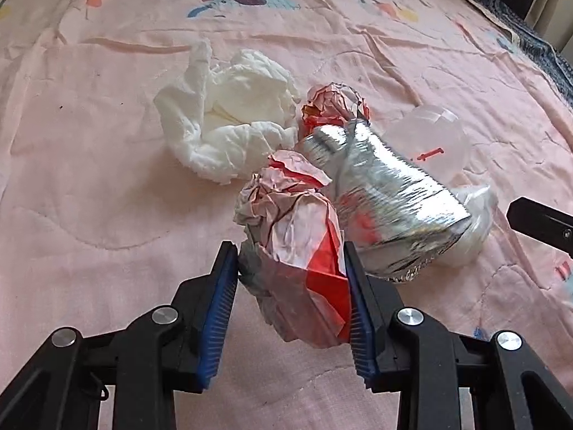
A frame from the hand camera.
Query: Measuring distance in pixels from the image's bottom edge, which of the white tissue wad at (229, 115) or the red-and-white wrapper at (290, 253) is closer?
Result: The red-and-white wrapper
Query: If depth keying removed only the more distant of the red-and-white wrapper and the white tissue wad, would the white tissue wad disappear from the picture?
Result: Yes
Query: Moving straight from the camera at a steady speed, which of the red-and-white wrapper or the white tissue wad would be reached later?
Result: The white tissue wad
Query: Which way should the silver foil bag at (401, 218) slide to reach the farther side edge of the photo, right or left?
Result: Left
